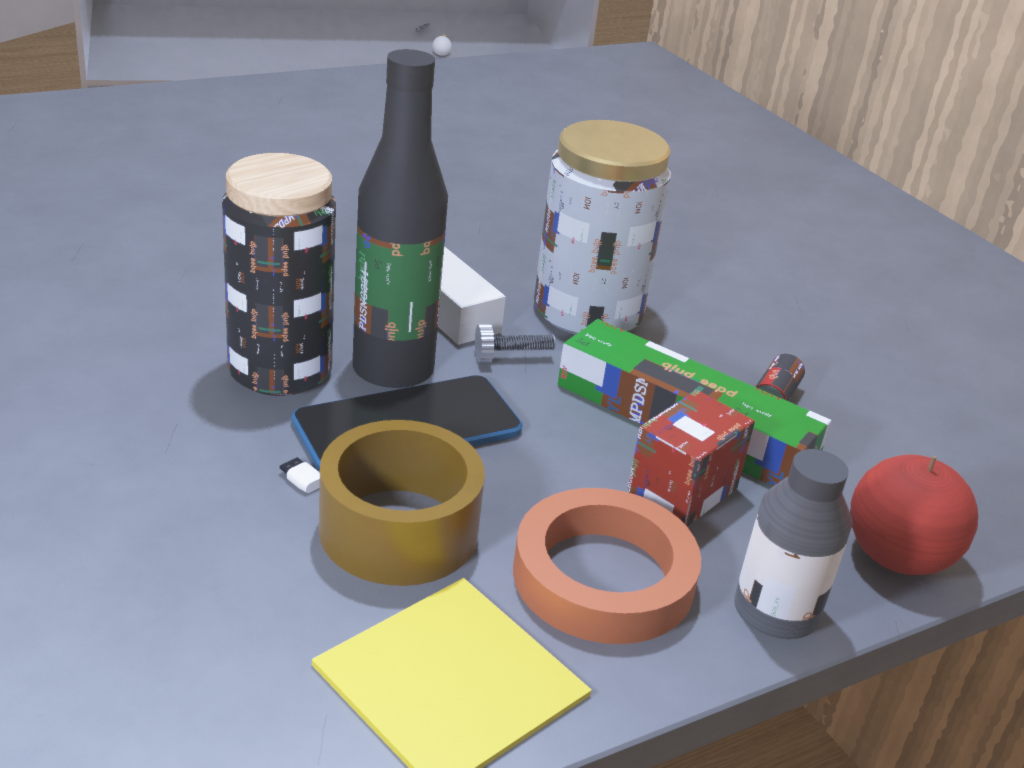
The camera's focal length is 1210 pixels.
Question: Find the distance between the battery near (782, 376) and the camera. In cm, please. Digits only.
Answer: 88.2

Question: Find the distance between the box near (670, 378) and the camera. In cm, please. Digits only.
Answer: 84.3

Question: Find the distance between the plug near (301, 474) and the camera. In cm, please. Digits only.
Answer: 76.0

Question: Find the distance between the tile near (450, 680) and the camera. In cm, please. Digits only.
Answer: 63.9

